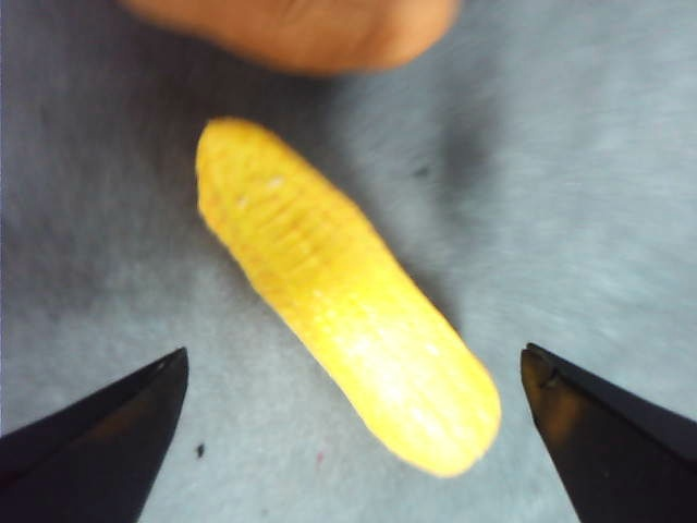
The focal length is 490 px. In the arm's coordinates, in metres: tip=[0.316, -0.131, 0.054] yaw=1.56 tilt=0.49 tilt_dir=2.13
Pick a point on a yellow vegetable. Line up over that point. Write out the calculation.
Yellow vegetable: at (303, 242)
Going straight down, the gripper lands at: (342, 352)
Error right in the picture ~ -0.010 m
Error up in the picture ~ 0.032 m
Picture right, in the arm's axes = (cos(yaw), sin(yaw)) = (cos(1.56), sin(1.56)) = (0.011, 1.000)
Picture up, in the arm's axes = (-sin(yaw), cos(yaw)) = (-1.000, 0.011)
Move = error right * picture right + error up * picture up = -0.010 * (0.011, 1.000) + 0.032 * (-1.000, 0.011) = (-0.032, -0.010) m
Target = tip + move = (0.316, -0.131) + (-0.032, -0.010) = (0.284, -0.141) m
Length of the move = sqrt((-0.032)**2 + (-0.010)**2) = 0.034 m
Already lined up (within 0.02 m)? 0.034 >= 0.02, so no
